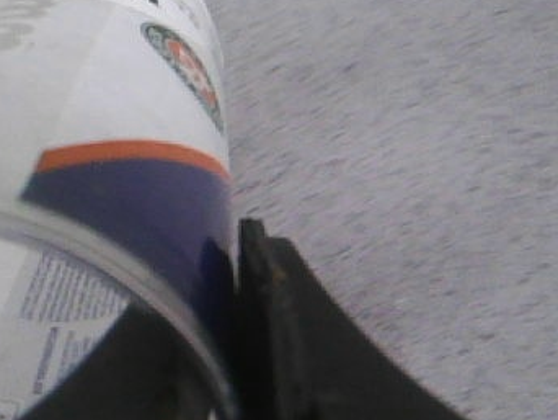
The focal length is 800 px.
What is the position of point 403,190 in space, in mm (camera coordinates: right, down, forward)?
(53, -9, 346)

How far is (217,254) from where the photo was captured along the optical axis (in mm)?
120

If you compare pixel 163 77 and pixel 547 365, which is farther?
pixel 547 365

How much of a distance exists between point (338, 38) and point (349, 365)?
28.9 cm

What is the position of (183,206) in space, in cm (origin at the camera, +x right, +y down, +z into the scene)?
(-1.4, 0.0, 11.6)

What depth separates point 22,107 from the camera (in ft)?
0.363

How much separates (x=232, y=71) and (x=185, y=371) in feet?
0.896

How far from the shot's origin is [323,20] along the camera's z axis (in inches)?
14.15

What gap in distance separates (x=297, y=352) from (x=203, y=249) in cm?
3.3

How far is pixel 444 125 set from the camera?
0.354 meters

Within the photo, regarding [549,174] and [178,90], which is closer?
[178,90]

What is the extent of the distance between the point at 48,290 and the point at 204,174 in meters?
0.048

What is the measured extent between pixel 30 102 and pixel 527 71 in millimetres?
296

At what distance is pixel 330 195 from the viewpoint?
342mm

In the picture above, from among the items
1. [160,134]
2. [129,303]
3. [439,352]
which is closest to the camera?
[129,303]

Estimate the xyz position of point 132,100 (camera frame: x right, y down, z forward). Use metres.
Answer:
(-0.024, -0.018, 0.127)

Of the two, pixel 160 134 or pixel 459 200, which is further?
pixel 459 200

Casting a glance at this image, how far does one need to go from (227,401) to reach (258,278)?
0.016 meters

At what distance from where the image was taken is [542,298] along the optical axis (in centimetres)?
34.2

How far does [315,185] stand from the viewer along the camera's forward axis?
0.342m

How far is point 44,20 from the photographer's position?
0.143m

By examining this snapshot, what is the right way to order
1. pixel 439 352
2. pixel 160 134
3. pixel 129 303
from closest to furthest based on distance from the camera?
1. pixel 129 303
2. pixel 160 134
3. pixel 439 352

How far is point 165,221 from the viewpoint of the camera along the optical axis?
10.8cm
